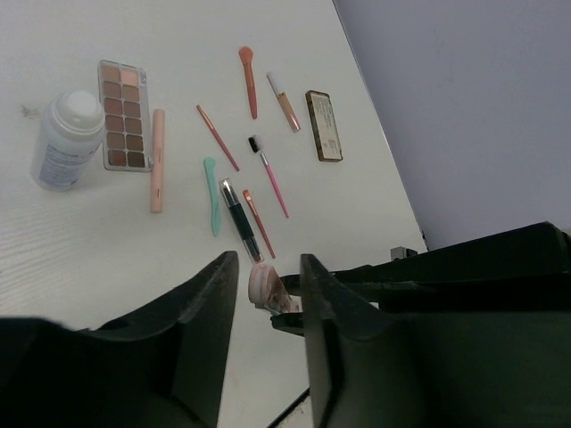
Q: From where the camera stands, is the dark-framed compact at x=323, y=126 or the coral brush at x=249, y=79 closer?
A: the coral brush
Q: Measured from the camera, is the white bottle at x=68, y=138 farther than the thin pink stick at x=218, y=138?
A: no
Q: What margin of depth does the gloss tube at x=285, y=102 have over the orange-pink liner at x=260, y=222? Roughly is fine.
A: 0.07 m
Q: Camera distance of the black-headed brush at x=272, y=184? Roughly is fine.
A: 0.53 m
Q: What is the distance between the camera and the dark stick at x=238, y=218? Roughly is fine.
A: 0.47 m
Q: What's the range from the camera to the teal stick at x=213, y=194? Roughly is fine.
A: 0.46 m
Q: depth of the point at x=47, y=135
Roughly is fine.
A: 0.25 m
